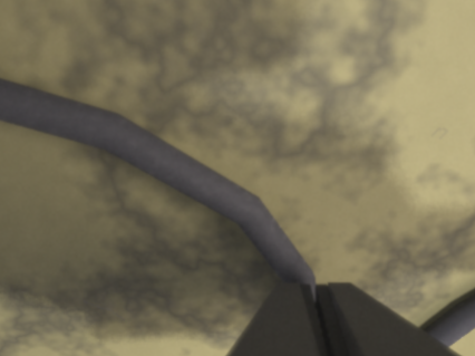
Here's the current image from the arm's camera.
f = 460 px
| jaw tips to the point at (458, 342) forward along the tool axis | 22 mm |
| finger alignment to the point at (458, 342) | Right: 42 mm and down: 19 mm |
